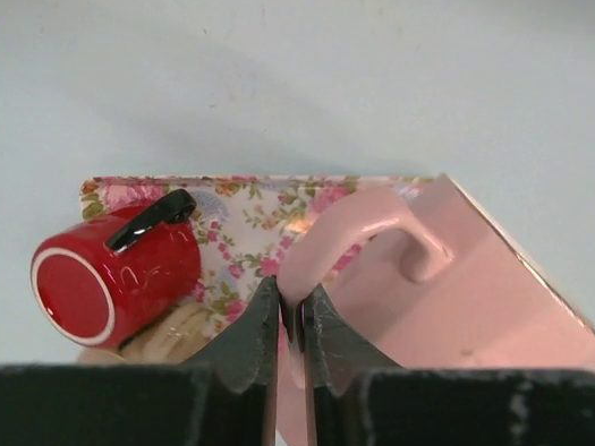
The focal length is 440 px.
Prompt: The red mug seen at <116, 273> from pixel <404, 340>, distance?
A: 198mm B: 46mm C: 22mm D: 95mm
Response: A

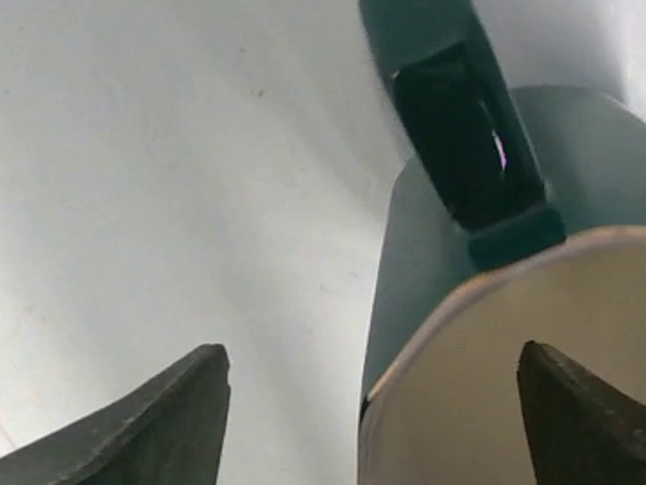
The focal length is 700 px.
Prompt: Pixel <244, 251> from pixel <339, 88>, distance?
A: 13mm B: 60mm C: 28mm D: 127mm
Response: B

